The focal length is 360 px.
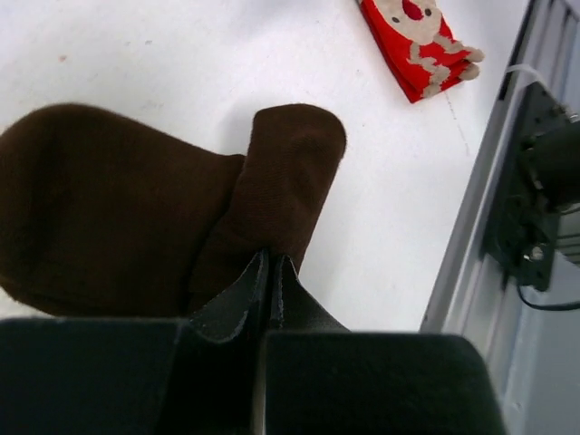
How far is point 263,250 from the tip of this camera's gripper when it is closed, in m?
0.011

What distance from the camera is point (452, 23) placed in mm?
311

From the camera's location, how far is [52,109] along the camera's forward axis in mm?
134

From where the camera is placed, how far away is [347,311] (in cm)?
19.3

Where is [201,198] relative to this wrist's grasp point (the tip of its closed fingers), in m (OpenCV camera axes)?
(-0.033, -0.027, 0.010)

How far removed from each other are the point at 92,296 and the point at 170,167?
2.42 inches

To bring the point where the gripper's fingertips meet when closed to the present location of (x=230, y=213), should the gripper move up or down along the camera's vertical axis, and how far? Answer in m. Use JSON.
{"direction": "up", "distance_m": 0.020}

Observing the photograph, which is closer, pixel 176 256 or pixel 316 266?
pixel 176 256

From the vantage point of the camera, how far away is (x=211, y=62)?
18.9cm

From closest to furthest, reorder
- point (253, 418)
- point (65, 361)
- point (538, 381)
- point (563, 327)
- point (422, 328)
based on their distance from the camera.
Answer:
point (65, 361) < point (253, 418) < point (422, 328) < point (538, 381) < point (563, 327)

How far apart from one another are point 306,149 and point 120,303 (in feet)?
0.310

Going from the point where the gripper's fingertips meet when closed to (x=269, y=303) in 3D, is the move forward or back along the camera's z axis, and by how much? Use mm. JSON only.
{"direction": "back", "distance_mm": 52}

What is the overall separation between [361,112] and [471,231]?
119 mm

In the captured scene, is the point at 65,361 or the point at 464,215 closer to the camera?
the point at 65,361

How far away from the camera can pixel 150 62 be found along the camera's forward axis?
0.567 ft

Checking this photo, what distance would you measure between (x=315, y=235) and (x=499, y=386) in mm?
165

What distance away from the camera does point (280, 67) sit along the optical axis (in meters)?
0.210

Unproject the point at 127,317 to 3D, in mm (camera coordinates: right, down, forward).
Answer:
(-62, 38, 136)

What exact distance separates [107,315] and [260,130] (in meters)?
0.093

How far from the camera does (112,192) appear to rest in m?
0.142

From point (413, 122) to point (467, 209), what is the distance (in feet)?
0.249

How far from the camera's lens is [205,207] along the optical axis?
0.159 meters

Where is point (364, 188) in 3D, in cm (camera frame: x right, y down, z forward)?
(4.7, -1.9, 21.9)

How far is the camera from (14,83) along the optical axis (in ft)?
0.471

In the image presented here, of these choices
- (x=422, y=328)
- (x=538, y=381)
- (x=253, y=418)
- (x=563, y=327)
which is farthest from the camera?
(x=563, y=327)

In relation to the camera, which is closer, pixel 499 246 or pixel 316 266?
pixel 316 266

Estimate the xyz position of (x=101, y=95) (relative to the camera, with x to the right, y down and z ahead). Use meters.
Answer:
(-0.084, -0.056, 0.159)
